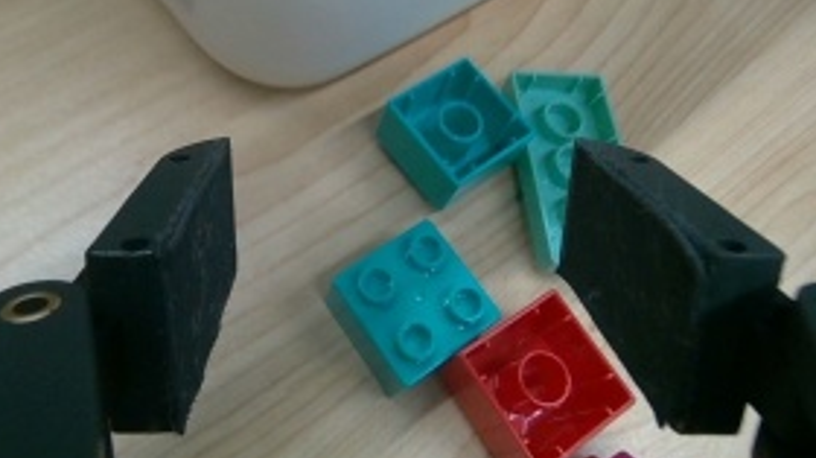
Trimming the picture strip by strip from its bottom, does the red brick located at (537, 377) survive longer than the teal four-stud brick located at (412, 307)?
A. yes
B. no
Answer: B
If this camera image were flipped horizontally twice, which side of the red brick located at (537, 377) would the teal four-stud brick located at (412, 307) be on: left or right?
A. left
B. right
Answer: A
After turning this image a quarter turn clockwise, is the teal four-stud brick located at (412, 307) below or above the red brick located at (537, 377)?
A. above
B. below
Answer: A
